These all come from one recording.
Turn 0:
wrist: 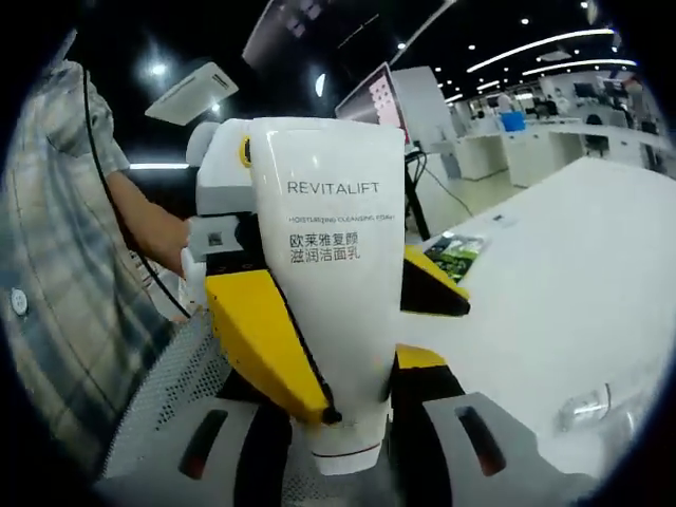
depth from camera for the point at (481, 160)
Roughly 2.86 m
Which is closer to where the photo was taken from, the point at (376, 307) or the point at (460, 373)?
The point at (376, 307)
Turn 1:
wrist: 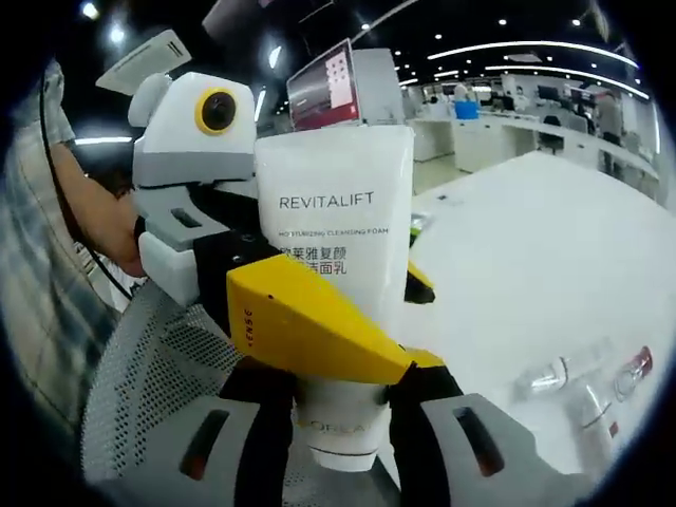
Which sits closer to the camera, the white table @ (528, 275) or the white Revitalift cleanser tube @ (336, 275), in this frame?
The white Revitalift cleanser tube
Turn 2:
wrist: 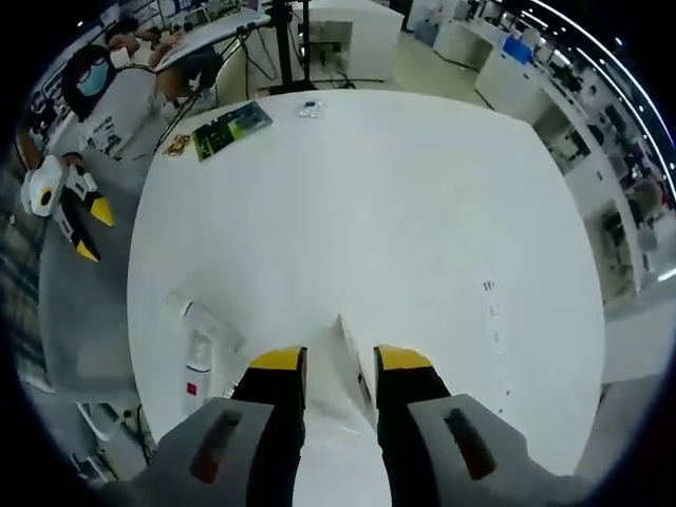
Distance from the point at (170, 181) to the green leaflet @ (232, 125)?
Roughly 0.17 m
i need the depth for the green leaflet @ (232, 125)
Roughly 0.36 m
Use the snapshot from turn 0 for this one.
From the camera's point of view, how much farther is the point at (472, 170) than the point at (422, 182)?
Roughly 1.12 m
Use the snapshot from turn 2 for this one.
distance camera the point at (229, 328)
Roughly 0.23 m
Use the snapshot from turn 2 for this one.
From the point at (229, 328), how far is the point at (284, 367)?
Roughly 0.19 m
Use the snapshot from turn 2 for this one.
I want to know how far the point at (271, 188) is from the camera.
Roughly 0.32 m
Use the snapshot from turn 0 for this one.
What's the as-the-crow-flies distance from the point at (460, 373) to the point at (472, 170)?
Roughly 3.68 m
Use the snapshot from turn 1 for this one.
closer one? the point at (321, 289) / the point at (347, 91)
The point at (321, 289)
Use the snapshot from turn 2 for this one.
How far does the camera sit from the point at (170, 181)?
Roughly 0.31 m
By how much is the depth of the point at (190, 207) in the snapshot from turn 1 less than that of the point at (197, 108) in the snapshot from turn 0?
1.89 m
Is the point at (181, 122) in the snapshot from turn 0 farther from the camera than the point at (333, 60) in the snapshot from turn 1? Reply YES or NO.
YES
